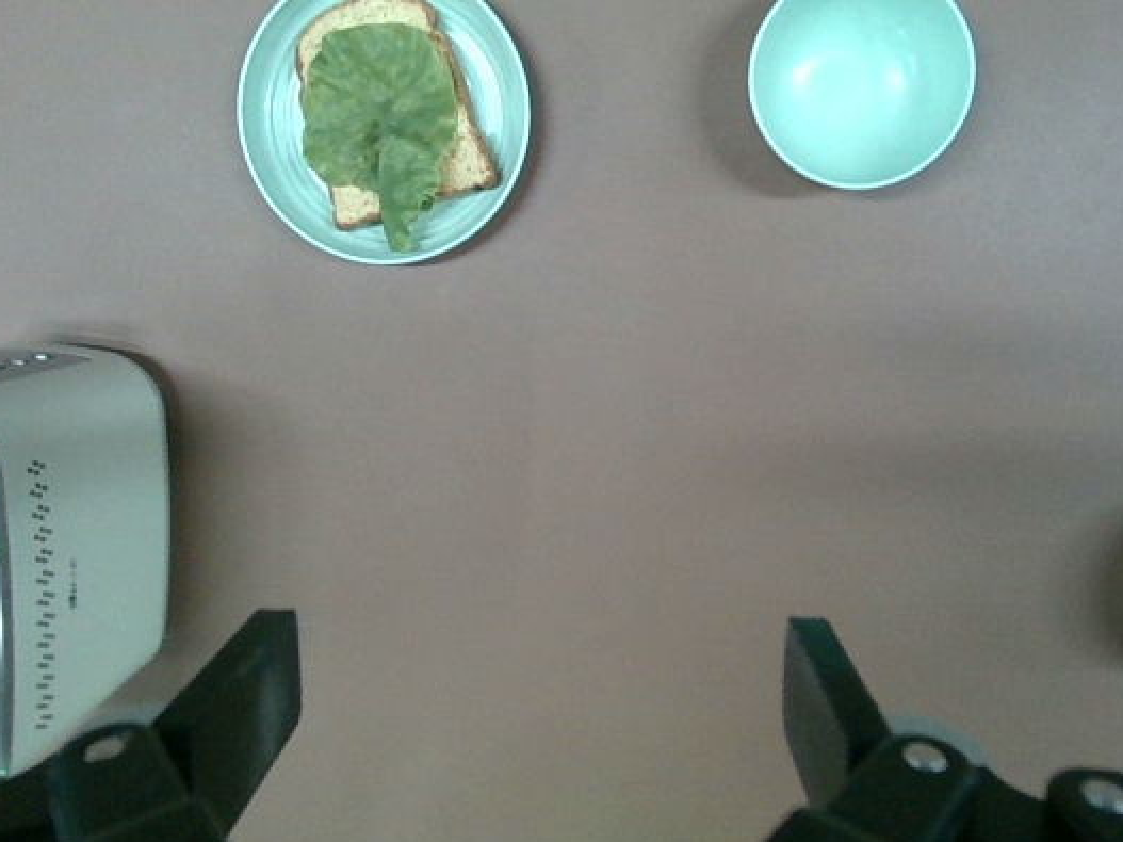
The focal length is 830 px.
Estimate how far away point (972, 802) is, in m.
0.098
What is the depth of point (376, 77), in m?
0.540
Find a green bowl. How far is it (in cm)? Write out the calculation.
Location: (866, 54)
Edges: (749, 74), (974, 74)
Apparent size = 974 - 749 = 225 px
Actual size ~ 13.4 cm
Depth = focal length * actual size / apparent size = 830 * 13.4 / 225 = 49.4 cm
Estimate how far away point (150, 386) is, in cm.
59.0
